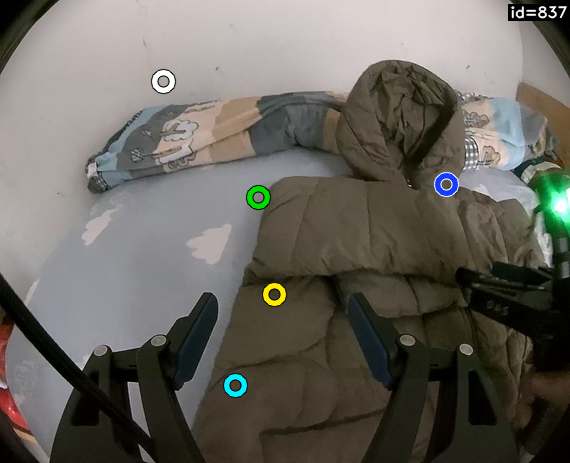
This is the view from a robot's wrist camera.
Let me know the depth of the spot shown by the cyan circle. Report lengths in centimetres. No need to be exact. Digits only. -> 15
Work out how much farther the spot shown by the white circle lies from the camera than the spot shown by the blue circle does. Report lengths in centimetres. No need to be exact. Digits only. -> 41
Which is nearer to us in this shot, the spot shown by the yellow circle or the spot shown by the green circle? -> spot shown by the yellow circle
